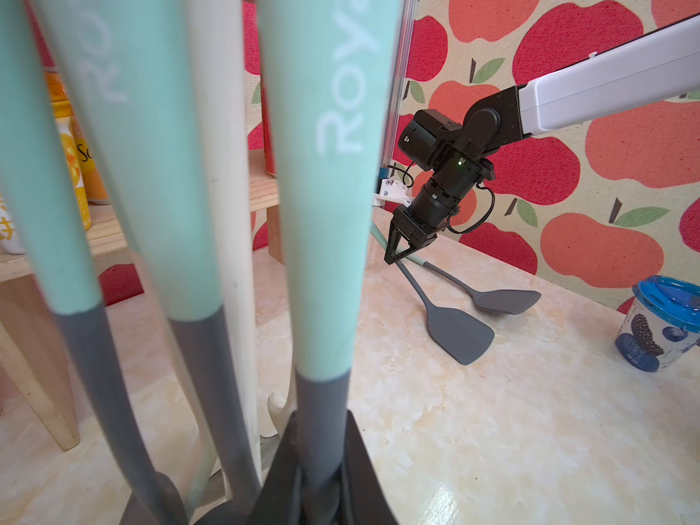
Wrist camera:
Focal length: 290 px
Q1. Tell me if point (x=520, y=215) is farther away than point (x=8, y=435). (yes/no)
A1. yes

Q2. Compute the depth of point (x=266, y=455) in camera coordinates. (Unit: cm)
A2. 30.8 centimetres

Q3. Is the distance from the camera to point (x=492, y=237) smaller than the distance from the camera to point (x=600, y=445)? (yes/no)
A3. no

Q4. Determine whether point (x=389, y=472) or point (x=517, y=161) is closer to the camera.
A4. point (x=389, y=472)

Q5. Measure how far point (x=517, y=161) and point (x=266, y=455) are from each other. (Unit: cm)
A5. 70.5 centimetres

Q6. If I drew a straight line from point (x=8, y=435) to point (x=600, y=445), how long would it be? (Unit: cm)
A6. 67.1 centimetres

